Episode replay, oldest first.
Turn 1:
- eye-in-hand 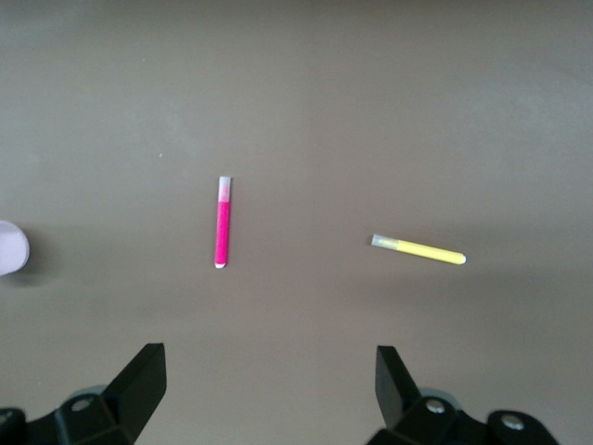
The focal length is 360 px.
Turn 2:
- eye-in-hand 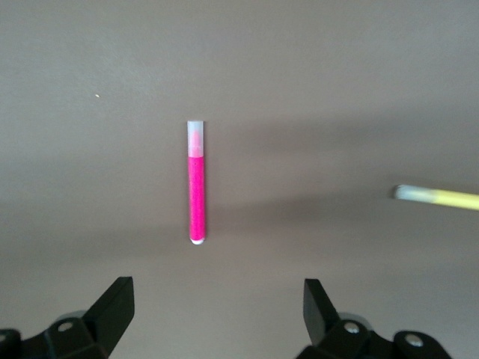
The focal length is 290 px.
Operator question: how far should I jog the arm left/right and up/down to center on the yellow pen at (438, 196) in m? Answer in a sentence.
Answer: To center the yellow pen at (438, 196) on the tool axis, the gripper moves 0.222m right and 0.026m up.
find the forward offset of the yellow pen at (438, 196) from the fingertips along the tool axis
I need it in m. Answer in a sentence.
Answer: Projected onto the approach axis, the distance from the fingertips to the yellow pen at (438, 196) comes to 0.144m.
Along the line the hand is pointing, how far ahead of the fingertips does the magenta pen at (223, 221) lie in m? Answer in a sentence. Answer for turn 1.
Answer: The approach depth from the fingertips to the magenta pen at (223, 221) is about 0.357m.
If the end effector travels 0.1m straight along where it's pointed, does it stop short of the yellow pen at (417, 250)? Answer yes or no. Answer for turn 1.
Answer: Yes
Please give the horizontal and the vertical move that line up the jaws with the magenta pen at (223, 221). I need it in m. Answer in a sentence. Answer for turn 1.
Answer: In the plane normal to the approach direction, the tool must move to align with the magenta pen at (223, 221) by 0.093m left and 0.023m up.
